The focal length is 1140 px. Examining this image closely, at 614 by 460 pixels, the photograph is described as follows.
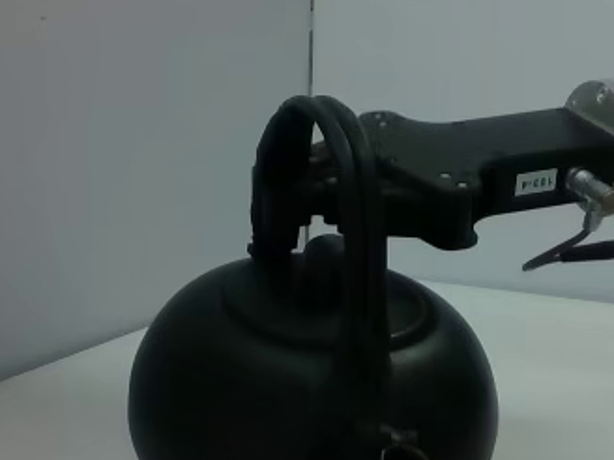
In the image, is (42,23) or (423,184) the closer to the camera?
(423,184)

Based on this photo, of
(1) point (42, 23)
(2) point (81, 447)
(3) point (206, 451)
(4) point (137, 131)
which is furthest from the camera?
(4) point (137, 131)

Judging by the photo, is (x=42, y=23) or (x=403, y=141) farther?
(x=42, y=23)

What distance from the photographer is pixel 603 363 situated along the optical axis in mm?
718

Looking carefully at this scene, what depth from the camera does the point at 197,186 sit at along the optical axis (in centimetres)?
82.6

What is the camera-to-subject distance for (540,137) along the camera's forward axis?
0.406 m

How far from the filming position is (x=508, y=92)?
89.3cm

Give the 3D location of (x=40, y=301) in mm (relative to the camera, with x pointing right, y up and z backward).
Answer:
(-162, -44, -688)

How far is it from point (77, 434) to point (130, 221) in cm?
21.4

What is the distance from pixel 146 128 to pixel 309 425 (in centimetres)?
46.7

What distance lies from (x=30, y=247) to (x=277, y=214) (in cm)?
34.5

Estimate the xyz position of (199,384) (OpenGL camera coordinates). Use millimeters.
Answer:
(-33, -47, -345)

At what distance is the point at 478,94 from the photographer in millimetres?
904

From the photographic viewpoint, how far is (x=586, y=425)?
602 mm

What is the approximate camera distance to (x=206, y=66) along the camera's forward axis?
0.817 m

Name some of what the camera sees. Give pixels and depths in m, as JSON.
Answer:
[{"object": "teapot", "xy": [313, 427], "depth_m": 0.327}, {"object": "pale panelled wall", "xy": [64, 92], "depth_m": 0.687}]

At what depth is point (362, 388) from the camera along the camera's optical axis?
0.328m
